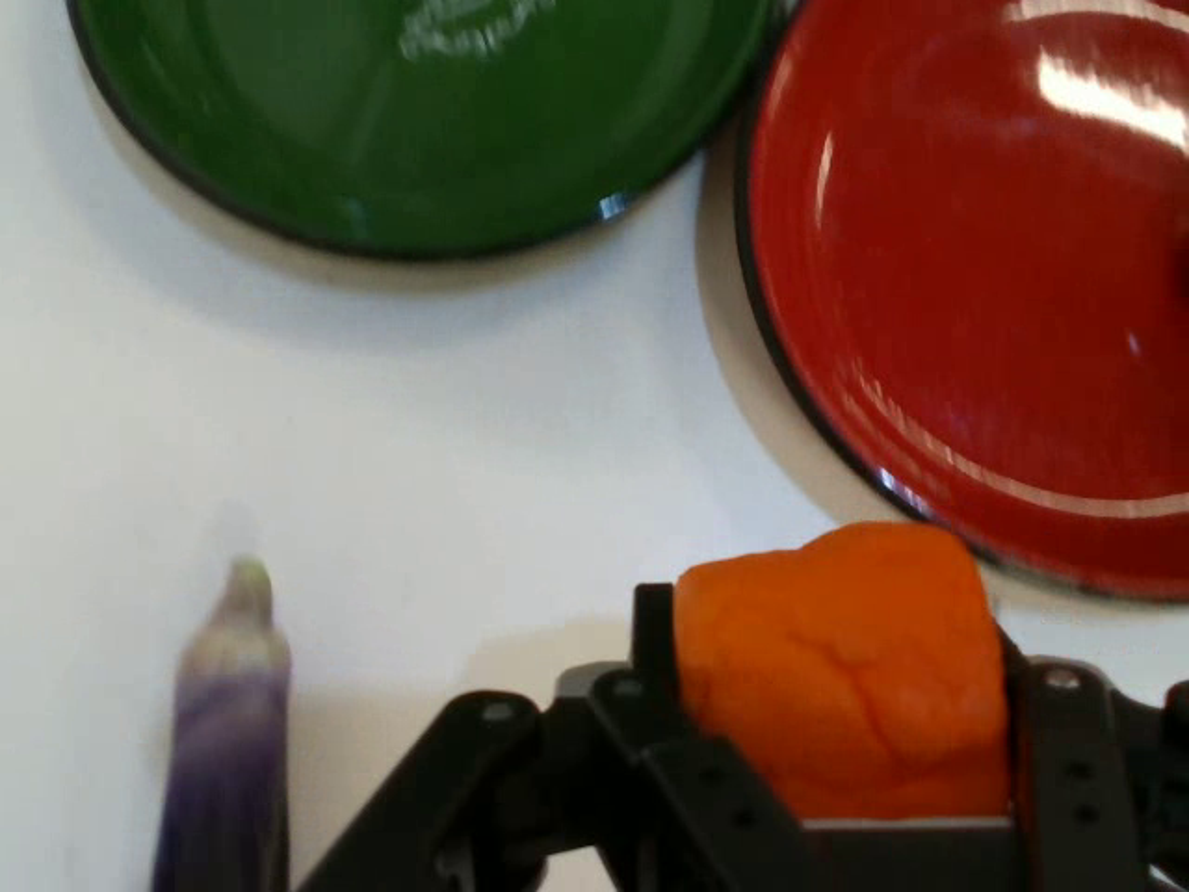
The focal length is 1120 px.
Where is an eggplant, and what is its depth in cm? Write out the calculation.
Location: (227, 744)
Edge pixels: (173, 724), (286, 725)
Size in pixels = sqrt((286 - 173)^2 + (725 - 724)^2) = 113 px
Real size ≈ 2.9 cm
Depth = focal length * real size / size in pixels = 1120 * 2.9 / 113 = 28.7 cm
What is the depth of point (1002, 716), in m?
0.134
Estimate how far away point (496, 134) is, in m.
0.362
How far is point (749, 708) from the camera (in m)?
0.139
